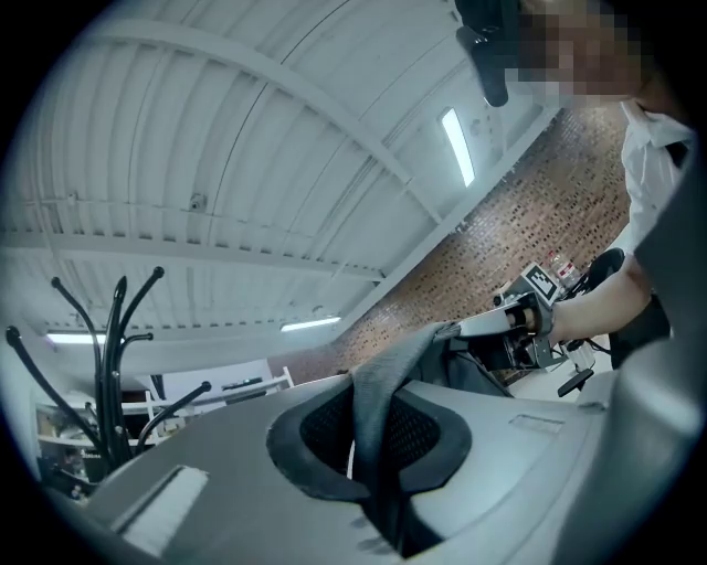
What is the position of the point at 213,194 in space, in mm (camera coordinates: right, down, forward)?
(-1114, -705, 962)

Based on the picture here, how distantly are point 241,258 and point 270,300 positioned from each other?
105.6 centimetres

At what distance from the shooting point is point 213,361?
2.13m

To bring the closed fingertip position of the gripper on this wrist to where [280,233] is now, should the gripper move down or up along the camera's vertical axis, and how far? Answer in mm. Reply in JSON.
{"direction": "up", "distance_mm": 587}

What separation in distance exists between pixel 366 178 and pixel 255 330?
9.276 ft

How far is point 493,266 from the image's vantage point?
2.00m

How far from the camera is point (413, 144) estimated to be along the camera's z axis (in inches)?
54.09

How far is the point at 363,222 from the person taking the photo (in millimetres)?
2030

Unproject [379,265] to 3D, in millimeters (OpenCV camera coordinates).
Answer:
(416, -374, 3101)

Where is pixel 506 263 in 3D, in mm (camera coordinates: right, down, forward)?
(2088, -310, 1870)

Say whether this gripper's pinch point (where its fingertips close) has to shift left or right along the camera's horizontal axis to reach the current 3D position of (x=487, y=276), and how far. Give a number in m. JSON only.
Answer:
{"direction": "right", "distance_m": 1.870}

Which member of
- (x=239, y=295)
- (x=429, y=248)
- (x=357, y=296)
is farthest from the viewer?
(x=357, y=296)

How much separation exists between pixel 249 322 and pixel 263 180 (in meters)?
2.29

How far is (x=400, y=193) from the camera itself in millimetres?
1649

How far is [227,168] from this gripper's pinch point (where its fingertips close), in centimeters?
152.7

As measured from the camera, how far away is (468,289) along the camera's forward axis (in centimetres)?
223.0

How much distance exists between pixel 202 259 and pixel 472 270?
10.622 ft

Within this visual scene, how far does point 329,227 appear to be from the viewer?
1847 millimetres

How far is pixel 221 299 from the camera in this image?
1.81 meters

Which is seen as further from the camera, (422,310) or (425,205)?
(422,310)

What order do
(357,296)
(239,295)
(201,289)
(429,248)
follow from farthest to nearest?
(357,296) > (429,248) > (239,295) > (201,289)

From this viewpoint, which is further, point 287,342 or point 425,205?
point 287,342

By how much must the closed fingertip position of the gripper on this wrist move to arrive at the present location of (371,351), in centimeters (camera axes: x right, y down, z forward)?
(29.5, 134.6, 325.6)

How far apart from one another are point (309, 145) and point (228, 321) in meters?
2.61

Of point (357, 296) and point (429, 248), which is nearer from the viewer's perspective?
point (429, 248)

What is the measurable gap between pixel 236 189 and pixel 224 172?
164 mm

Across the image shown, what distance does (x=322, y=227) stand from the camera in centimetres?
179.8
